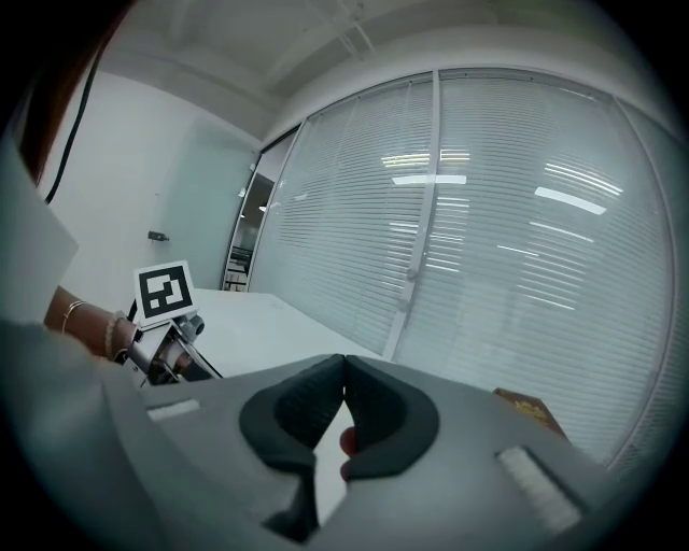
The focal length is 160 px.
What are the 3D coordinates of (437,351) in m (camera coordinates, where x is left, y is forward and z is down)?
(-0.281, 0.435, 0.240)

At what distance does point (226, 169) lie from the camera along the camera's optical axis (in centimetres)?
150.3

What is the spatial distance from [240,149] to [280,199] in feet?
4.704

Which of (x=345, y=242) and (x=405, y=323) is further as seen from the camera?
(x=345, y=242)

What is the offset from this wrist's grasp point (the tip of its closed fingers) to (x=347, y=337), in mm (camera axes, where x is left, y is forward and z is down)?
(-9, 515, 201)

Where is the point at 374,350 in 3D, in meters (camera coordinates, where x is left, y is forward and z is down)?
(-0.099, 0.549, 0.276)

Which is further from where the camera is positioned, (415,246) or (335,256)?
(335,256)

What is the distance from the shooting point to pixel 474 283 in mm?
406

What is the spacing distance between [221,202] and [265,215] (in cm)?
104.9

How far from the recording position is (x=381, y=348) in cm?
53.4

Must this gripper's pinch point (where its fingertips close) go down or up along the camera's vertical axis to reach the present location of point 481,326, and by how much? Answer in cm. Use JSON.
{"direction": "down", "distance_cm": 9.9}

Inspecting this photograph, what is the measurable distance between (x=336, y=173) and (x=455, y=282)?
78.0 centimetres

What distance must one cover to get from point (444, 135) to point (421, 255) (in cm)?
54.0

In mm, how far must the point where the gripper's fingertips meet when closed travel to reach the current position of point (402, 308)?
434

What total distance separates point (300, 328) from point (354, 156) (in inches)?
34.37

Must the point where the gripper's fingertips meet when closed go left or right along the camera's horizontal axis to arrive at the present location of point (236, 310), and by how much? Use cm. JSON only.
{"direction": "left", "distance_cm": 43.0}

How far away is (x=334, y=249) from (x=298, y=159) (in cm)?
87.6

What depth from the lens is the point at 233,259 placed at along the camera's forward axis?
190.0 centimetres

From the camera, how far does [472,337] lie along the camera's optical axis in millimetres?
387

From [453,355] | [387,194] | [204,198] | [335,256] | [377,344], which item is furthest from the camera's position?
[204,198]

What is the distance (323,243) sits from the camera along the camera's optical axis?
0.768 m

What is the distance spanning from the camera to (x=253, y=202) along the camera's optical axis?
6.127ft

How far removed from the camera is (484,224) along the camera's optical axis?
1.312ft

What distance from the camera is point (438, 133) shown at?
1.570ft

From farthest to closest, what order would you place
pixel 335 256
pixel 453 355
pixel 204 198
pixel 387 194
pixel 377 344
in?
pixel 204 198 > pixel 335 256 > pixel 387 194 > pixel 377 344 > pixel 453 355

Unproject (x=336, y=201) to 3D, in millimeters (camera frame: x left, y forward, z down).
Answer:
(51, 763, -358)
